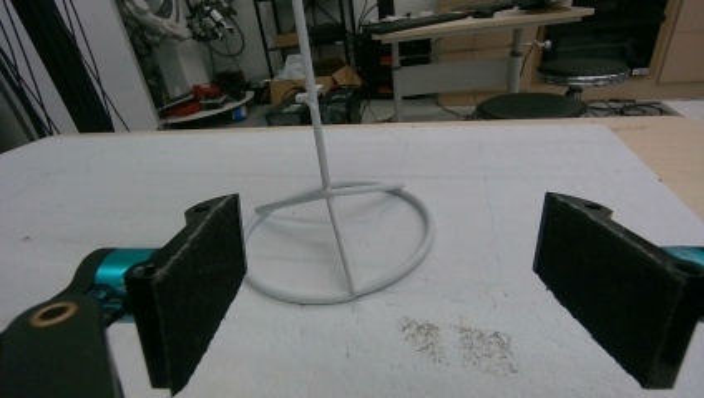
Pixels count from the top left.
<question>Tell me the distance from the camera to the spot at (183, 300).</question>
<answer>6.9 cm</answer>
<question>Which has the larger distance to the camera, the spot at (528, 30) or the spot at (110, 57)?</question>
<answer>The spot at (528, 30)</answer>
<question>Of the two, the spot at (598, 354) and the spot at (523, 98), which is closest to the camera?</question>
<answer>The spot at (598, 354)</answer>
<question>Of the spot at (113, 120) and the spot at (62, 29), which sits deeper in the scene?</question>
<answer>The spot at (113, 120)</answer>
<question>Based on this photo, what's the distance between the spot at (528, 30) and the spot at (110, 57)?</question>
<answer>240.3 cm</answer>
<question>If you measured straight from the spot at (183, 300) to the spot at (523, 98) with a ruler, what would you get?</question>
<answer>132.0 cm</answer>
